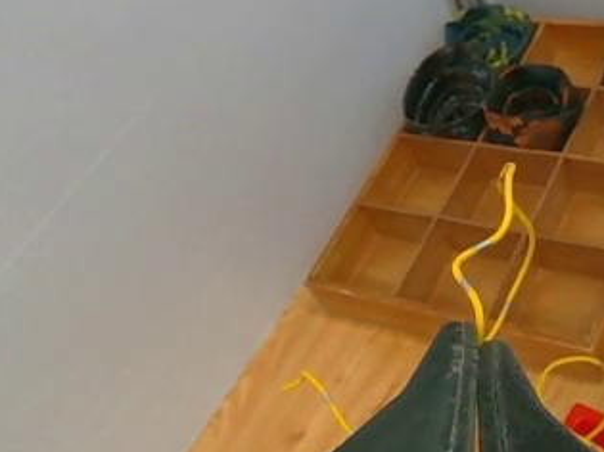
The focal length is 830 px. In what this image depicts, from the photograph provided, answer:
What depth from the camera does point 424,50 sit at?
83.2 cm

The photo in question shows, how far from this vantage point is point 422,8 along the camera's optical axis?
81.6 centimetres

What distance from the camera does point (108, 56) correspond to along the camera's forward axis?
23.53 inches

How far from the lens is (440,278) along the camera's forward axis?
0.70 meters

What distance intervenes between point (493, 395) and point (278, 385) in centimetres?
62.2

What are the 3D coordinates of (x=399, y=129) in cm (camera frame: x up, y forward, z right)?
(9.6, 82.6, 9.9)

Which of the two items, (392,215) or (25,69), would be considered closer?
(25,69)

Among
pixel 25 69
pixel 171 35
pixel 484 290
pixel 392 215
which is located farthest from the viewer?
pixel 392 215

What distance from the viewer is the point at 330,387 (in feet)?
2.27

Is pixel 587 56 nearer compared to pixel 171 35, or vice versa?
pixel 171 35

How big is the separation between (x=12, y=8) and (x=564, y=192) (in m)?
0.42

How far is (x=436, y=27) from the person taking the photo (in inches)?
32.99

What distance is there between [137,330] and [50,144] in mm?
156

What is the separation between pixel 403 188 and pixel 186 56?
232 mm

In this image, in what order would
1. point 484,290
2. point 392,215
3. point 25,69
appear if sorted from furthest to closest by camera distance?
1. point 392,215
2. point 484,290
3. point 25,69

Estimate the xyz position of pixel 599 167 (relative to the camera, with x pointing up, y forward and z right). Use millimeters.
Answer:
(49, 650, 243)

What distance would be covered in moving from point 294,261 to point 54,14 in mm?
295

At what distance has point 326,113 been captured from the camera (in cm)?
75.1

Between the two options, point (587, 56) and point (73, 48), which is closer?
point (73, 48)

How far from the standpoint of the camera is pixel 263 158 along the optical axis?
0.71 m

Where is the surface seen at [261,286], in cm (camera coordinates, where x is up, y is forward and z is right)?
(-5.3, 74.1, -3.1)

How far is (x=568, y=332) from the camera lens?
61.1cm

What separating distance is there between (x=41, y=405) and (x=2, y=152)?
0.18m
